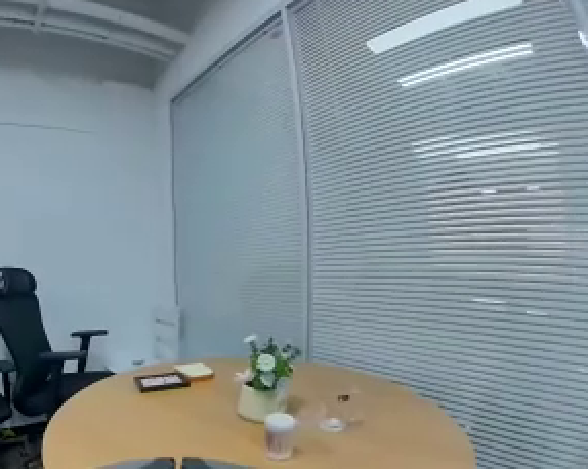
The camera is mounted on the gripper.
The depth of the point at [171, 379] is eighty centimetres.
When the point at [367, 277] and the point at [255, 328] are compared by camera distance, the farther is the point at [255, 328].
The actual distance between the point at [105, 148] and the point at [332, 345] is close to one hundred ninety-seven centimetres.
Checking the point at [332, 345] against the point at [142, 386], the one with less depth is the point at [142, 386].
